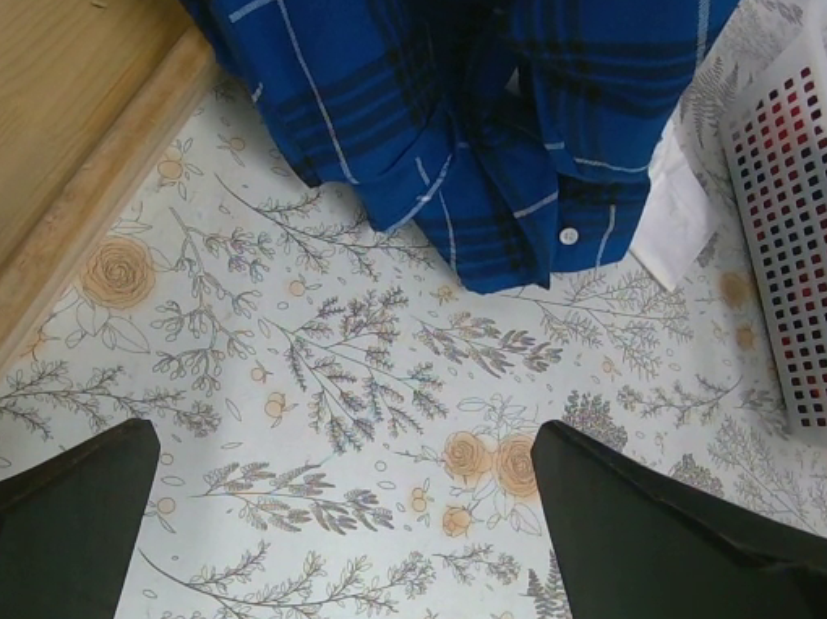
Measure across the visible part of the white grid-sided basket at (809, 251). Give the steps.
Physical size: about 29.2 cm
Edge pixels: (797, 34), (797, 436)
Size in the image = 436 - 34 = 402 px
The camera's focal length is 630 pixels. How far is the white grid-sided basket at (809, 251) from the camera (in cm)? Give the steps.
Depth = focal length * physical size / size in the image = 630 * 29.2 / 402 = 45.8 cm
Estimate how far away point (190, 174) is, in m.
0.345
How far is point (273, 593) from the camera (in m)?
0.322
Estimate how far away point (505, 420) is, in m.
0.394
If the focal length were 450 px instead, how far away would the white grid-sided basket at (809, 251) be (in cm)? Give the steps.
Depth = focal length * physical size / size in the image = 450 * 29.2 / 402 = 32.7 cm
